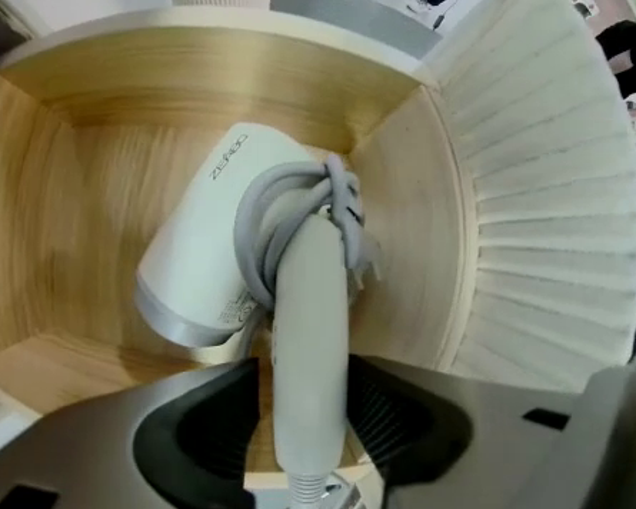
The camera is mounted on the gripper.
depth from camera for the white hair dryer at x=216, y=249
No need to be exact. 8cm
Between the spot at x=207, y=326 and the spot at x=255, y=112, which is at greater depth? The spot at x=255, y=112
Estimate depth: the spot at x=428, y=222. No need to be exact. 11cm
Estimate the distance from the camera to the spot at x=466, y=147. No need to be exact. 9cm
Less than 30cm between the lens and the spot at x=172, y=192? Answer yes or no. Yes
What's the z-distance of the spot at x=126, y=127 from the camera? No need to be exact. 13cm
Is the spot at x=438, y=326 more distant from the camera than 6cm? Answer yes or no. Yes
